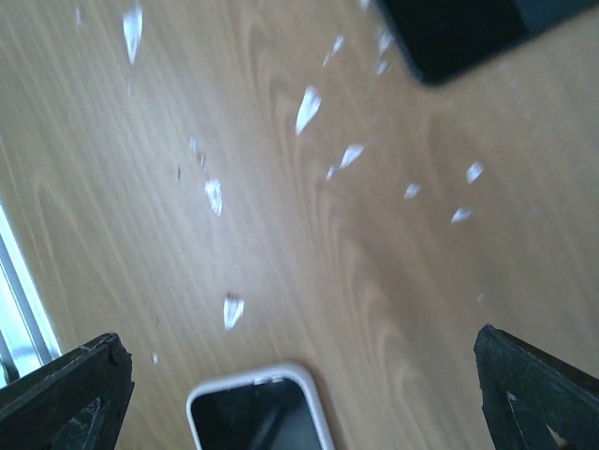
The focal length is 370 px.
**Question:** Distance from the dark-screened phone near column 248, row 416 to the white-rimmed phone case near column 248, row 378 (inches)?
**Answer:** 0.9 inches

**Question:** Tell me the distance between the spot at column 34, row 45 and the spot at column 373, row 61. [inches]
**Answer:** 8.5 inches

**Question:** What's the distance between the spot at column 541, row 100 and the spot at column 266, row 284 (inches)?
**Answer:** 6.5 inches

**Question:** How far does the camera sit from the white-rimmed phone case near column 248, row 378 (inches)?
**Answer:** 8.0 inches

